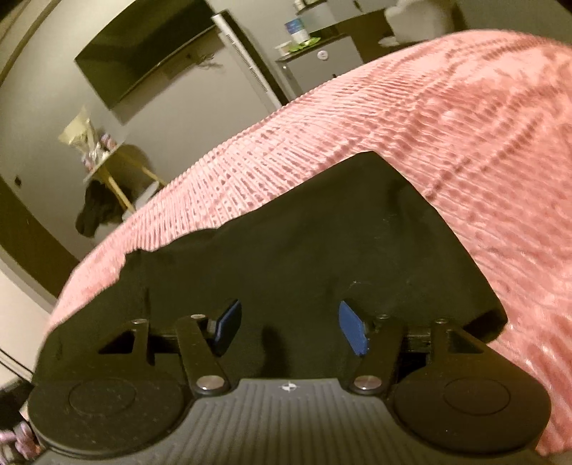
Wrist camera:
What distance is there between pixel (196, 97) and pixel (69, 216)?
Options: 251 cm | 105 cm | 388 cm | 163 cm
163 cm
Pixel (271, 81) — depth?
Options: 142 cm | 227 cm | 89 cm
142 cm
Which is the far one, pixel (360, 328) or pixel (183, 167)?
Options: pixel (183, 167) | pixel (360, 328)
pixel (183, 167)
Kindly provide the distance between pixel (360, 328) and pixel (183, 167).
Options: 113 cm | 387 cm | 210 cm | 61 cm
210 cm
What's the distance to pixel (306, 37) from the camera position?
Options: 132 cm | 89 cm
132 cm
Please report the distance between the lens and pixel (216, 135).
Options: 181 cm | 89 cm
181 cm
Estimate how far from the lens pixel (196, 97) is.
Options: 115 cm | 161 cm | 58 cm | 82 cm
161 cm
